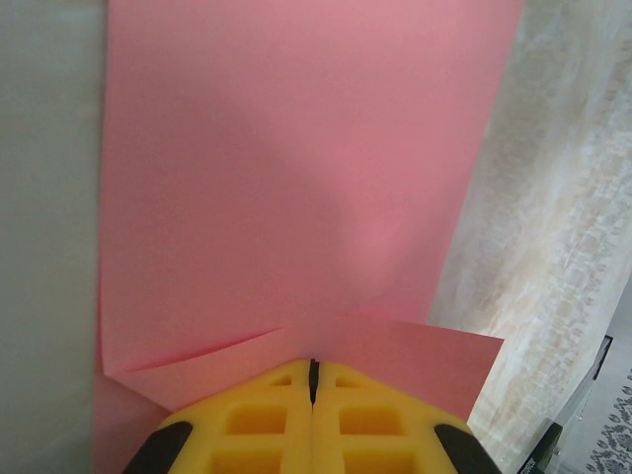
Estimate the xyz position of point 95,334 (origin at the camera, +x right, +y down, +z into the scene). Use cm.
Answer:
(-3.2, 1.4, 5.7)

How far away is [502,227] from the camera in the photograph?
148 mm

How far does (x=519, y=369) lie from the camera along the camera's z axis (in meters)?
0.25

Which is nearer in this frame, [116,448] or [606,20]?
[116,448]

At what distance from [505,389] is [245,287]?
8.99 inches

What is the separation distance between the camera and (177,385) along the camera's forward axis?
7.0cm

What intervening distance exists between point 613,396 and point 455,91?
0.73 m

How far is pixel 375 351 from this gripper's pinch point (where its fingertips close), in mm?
23

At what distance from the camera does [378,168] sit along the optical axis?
0.294 ft

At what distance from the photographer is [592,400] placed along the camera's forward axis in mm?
632

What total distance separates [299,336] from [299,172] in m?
0.04

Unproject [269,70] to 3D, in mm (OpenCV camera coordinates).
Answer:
(-7, -28, 63)

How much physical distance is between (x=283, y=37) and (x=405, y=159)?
0.04m

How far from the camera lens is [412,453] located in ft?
0.19

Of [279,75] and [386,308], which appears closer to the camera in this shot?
[279,75]

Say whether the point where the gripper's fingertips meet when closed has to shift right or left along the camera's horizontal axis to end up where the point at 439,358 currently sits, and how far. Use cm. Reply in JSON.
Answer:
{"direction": "right", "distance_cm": 3.6}

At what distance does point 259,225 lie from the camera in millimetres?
72

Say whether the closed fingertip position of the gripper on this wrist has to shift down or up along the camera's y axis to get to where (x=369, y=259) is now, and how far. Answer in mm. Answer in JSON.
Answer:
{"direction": "up", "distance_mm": 29}

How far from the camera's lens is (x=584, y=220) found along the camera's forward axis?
231mm

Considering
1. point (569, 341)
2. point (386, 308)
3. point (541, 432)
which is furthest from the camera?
point (541, 432)

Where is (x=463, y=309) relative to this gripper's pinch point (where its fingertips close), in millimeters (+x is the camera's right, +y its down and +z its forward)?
(58, -8, 55)

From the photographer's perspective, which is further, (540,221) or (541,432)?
(541,432)

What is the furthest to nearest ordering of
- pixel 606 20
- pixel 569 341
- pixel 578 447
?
pixel 578 447 → pixel 569 341 → pixel 606 20

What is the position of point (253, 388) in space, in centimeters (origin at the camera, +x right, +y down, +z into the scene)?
(-1.1, 2.9, 7.6)

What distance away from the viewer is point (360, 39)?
0.240ft

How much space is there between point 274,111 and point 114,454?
6.5cm

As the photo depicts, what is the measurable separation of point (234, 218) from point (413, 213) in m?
0.06
